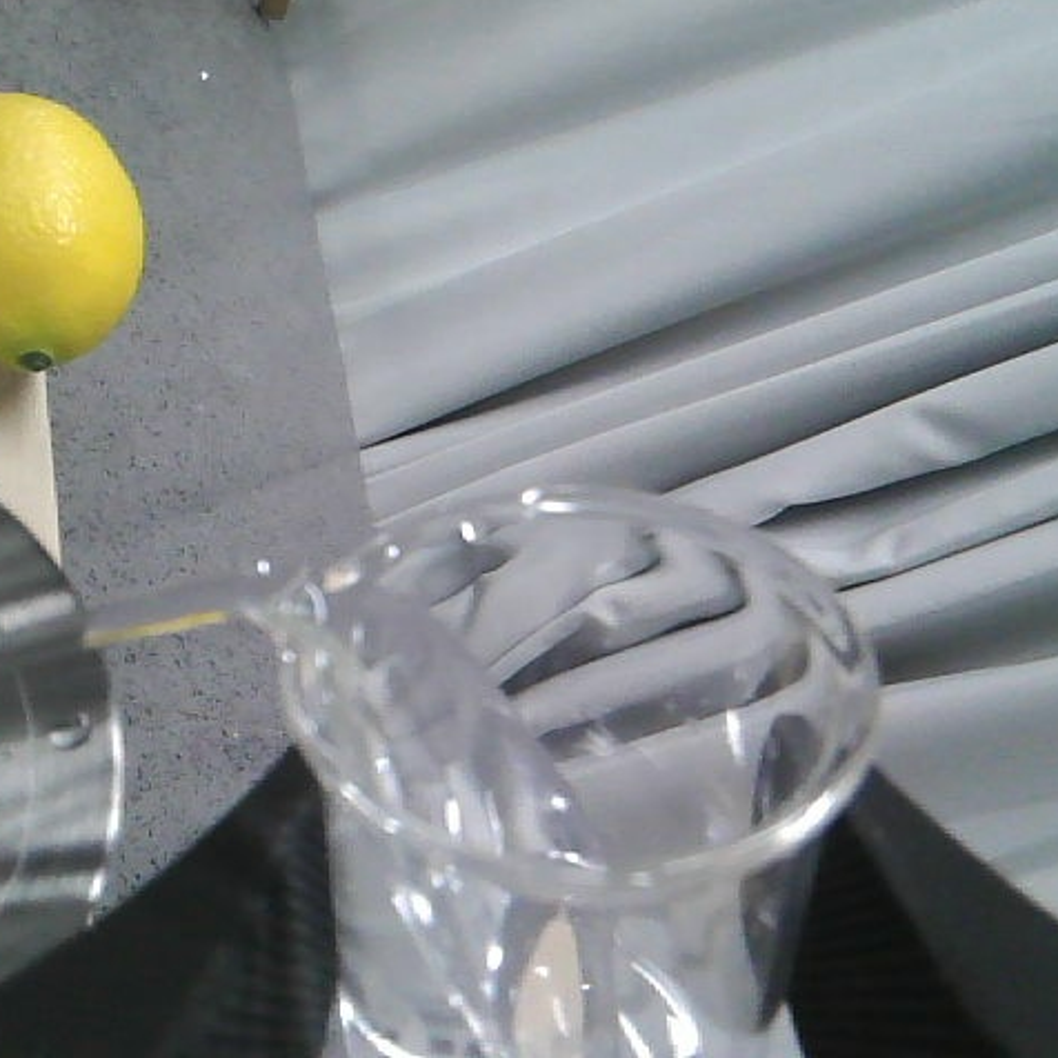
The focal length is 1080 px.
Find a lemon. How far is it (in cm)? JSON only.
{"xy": [21, 207], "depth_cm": 29.9}
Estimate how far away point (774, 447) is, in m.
0.653
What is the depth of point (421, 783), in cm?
9.4
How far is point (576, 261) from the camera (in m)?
0.717
